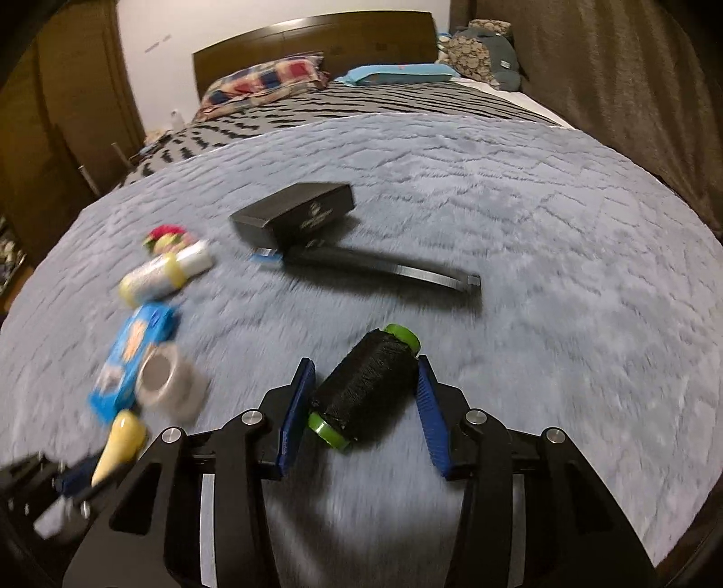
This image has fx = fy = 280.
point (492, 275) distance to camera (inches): 6.0
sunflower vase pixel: No sunflower vase visible
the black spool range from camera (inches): 3.7
